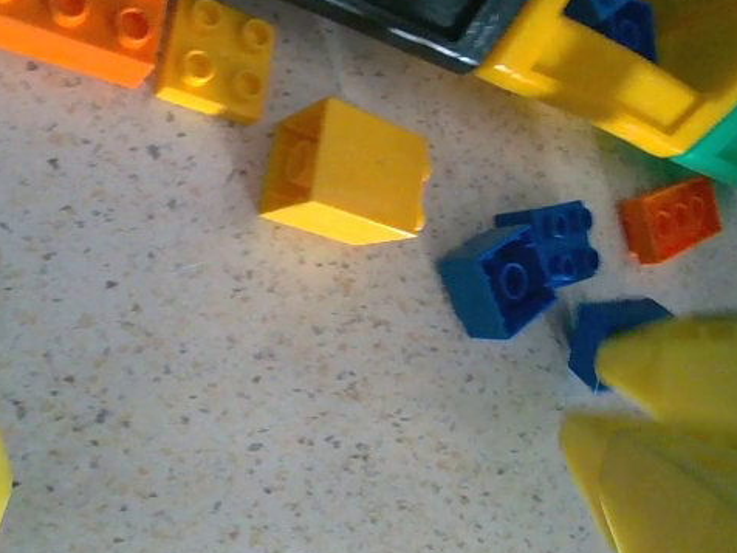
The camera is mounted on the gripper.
best vertical move in the frame to get closer to the yellow brick at (x=220, y=50): up
Best lateral move for the gripper to clear the yellow brick at (x=220, y=50): right.
